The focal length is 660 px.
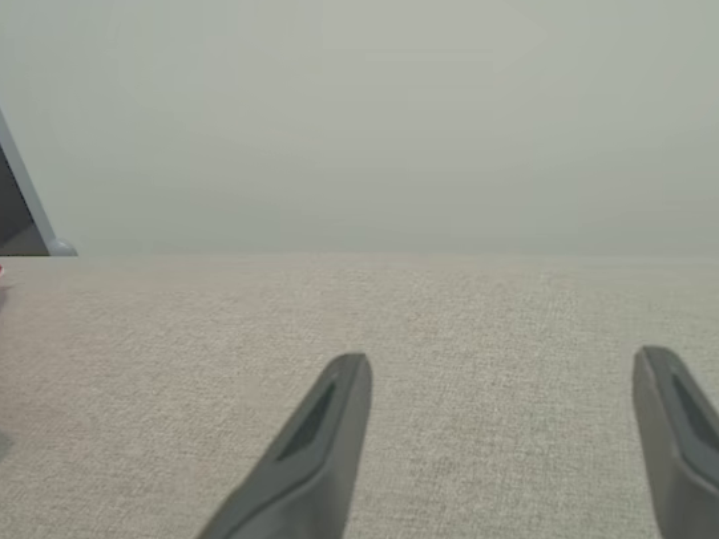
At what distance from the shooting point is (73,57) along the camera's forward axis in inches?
33.76

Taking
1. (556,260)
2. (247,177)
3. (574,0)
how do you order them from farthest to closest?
(247,177), (574,0), (556,260)

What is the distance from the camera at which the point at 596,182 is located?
680 mm

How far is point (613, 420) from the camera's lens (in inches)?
9.72

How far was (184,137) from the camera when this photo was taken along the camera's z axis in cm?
85.0

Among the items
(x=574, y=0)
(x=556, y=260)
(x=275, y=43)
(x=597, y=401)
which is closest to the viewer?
(x=597, y=401)

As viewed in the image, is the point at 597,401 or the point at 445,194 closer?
the point at 597,401

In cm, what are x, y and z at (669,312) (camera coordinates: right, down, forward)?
(16.0, 2.2, 31.9)

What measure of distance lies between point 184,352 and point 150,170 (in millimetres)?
579

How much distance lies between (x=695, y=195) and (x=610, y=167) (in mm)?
95

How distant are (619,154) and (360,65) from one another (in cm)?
29.0

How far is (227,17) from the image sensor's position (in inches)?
29.85

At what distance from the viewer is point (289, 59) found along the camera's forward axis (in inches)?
29.60

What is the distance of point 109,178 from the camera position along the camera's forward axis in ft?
3.033

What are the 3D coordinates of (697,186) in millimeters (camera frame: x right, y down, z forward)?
(350, -89, 641)

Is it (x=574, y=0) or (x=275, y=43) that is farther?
(x=275, y=43)

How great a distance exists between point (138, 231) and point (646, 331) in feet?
2.552

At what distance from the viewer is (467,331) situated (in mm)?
332

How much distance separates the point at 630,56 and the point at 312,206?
40.3cm

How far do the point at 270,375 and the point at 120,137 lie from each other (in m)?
0.648

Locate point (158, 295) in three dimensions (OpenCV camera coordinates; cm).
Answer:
(-12.4, 1.8, 44.7)

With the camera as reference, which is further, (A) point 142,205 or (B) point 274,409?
(A) point 142,205

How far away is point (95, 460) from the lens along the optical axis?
0.956 ft
